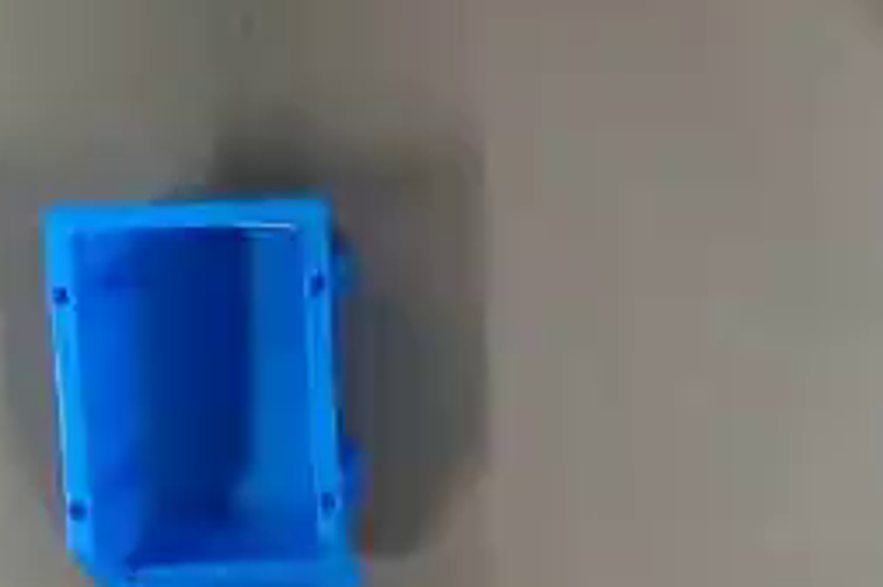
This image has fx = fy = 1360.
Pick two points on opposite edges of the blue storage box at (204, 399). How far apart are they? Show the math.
Physical span: about 11.2 cm
Endpoints: (61, 408), (336, 392)
Span in the image = sqrt((336 - 61)^2 + (408 - 392)^2) = 275 px
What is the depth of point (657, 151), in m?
0.612
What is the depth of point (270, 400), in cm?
62.0
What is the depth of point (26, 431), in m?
0.623
